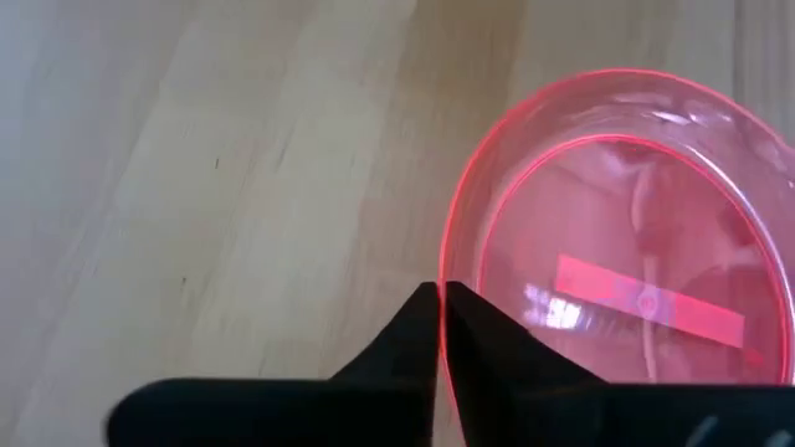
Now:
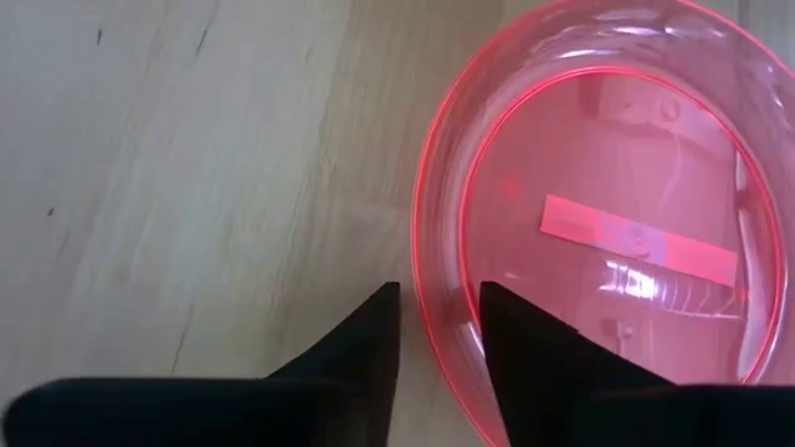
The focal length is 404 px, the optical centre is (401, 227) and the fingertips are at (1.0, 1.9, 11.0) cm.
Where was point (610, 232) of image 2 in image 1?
[619, 291]
